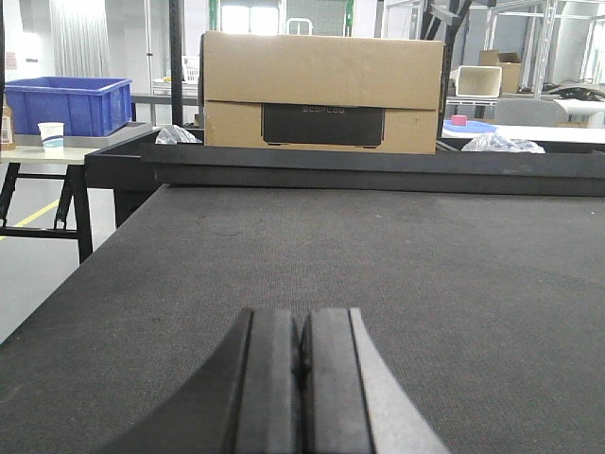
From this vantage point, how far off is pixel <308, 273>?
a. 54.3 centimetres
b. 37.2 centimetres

a.

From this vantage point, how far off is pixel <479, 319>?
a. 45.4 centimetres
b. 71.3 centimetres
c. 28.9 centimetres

a.

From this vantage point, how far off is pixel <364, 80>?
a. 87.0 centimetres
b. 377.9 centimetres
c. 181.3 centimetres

a.

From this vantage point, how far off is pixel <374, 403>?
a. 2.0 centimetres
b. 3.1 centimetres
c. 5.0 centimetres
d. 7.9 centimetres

d.

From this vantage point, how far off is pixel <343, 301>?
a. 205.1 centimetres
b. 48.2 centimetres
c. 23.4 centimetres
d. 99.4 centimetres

b.

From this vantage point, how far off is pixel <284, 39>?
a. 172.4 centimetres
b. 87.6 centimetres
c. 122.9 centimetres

b.

